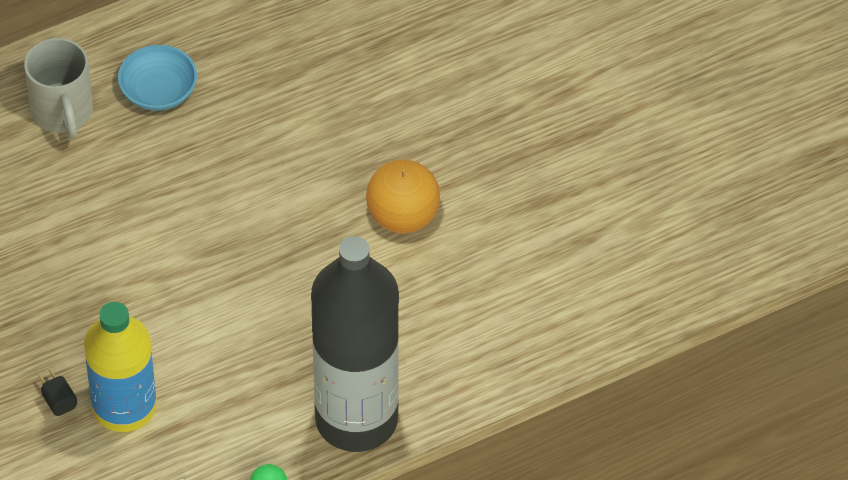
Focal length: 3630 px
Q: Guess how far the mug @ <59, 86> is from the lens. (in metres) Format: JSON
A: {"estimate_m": 3.97}
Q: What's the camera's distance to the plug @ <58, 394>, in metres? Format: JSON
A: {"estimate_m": 3.81}
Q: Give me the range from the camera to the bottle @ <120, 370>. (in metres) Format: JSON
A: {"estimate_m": 3.72}
